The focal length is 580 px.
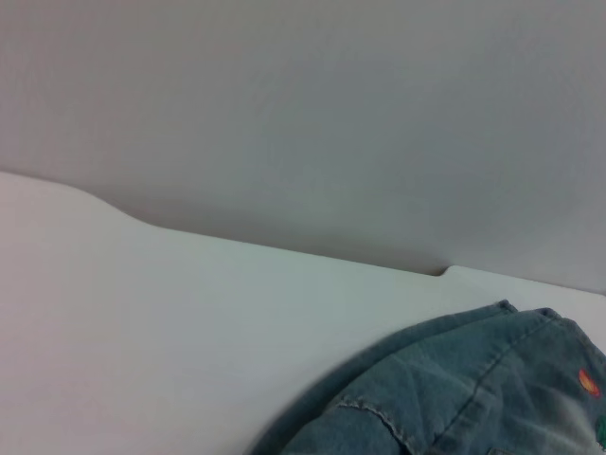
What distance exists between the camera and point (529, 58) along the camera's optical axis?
15.85 inches

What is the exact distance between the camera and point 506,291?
24.05 inches

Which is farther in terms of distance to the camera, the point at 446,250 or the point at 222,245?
the point at 446,250

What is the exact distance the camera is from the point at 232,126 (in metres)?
0.360

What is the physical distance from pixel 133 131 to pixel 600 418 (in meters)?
0.438

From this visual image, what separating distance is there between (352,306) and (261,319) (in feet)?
0.302

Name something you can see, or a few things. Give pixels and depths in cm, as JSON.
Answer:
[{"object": "shorts", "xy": [454, 399], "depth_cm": 38.2}]

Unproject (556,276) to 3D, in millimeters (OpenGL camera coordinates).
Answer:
(312, -56, -698)

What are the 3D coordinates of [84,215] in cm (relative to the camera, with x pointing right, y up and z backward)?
(-12.4, 0.8, -34.2)

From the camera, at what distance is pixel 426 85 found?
1.272 ft

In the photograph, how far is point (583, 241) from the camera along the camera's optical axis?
25.80 inches

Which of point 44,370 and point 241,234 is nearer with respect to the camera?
point 44,370

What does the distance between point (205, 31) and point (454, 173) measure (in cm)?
24.8

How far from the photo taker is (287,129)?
0.376 m

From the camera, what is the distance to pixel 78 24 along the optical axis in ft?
0.933

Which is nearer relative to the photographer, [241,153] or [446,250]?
[241,153]

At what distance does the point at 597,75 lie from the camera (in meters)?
0.444

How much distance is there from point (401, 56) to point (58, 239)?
0.756ft
